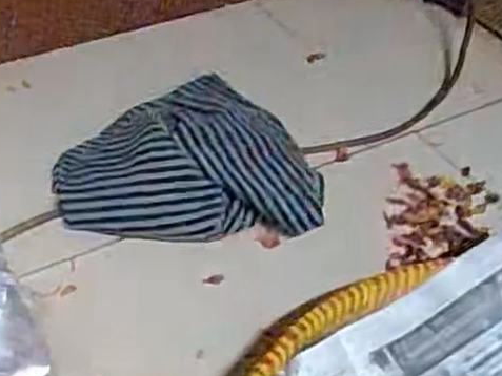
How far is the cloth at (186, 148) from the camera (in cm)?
78.0
